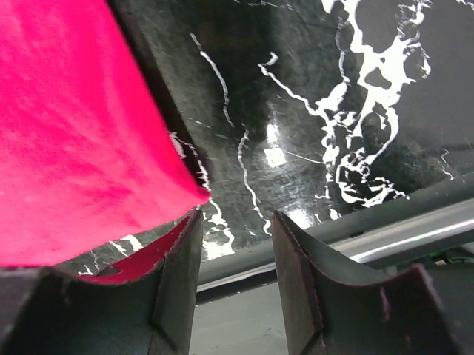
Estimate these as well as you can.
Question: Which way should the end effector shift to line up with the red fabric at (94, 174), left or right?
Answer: left

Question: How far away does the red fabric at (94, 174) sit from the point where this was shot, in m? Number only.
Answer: 0.172

